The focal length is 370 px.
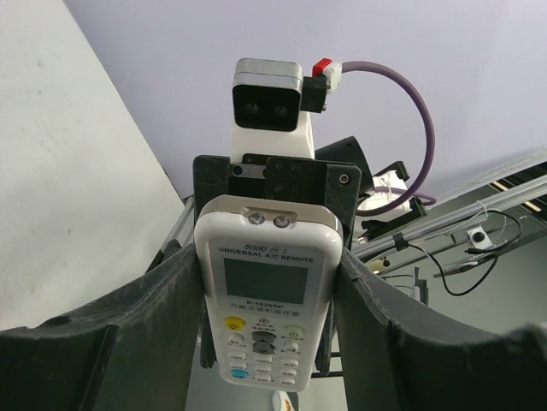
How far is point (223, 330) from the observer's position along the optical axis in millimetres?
161

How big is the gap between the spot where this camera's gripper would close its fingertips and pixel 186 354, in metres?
0.050

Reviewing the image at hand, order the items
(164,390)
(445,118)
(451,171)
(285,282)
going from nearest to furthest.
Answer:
1. (164,390)
2. (285,282)
3. (445,118)
4. (451,171)

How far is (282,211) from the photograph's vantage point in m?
0.120

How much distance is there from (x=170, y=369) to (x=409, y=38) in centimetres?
81.9

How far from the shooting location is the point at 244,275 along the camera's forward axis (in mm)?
131

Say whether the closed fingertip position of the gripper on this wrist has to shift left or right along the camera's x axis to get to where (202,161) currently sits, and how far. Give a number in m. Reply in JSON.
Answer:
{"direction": "left", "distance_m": 0.042}

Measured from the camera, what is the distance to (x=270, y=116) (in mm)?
241

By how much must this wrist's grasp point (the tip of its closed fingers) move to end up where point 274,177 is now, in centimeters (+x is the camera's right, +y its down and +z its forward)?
(0.3, -3.7, 9.6)

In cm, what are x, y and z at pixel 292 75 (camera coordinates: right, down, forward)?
(1.2, -7.8, 22.4)

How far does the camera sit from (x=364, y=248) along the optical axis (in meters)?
0.795

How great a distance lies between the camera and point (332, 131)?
0.810 m

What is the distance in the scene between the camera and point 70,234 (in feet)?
1.447

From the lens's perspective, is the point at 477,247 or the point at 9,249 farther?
the point at 477,247

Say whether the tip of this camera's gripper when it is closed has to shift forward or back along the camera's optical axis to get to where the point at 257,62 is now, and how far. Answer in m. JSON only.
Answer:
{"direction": "forward", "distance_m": 0.077}

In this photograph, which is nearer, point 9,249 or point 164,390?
point 164,390

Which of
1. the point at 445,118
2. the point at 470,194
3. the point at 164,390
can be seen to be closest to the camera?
the point at 164,390

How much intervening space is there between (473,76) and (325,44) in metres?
0.341

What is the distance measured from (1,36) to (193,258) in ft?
1.688

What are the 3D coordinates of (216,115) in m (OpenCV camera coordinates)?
(-0.120, -0.192, 0.792)

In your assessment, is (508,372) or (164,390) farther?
(164,390)

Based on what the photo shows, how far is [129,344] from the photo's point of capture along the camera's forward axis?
75mm

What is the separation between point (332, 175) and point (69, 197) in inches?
14.70

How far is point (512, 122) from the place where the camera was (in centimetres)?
85.5

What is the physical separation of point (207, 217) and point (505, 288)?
3374mm

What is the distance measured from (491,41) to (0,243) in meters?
0.917

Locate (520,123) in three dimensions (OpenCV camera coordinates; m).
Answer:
(0.586, -0.194, 0.859)
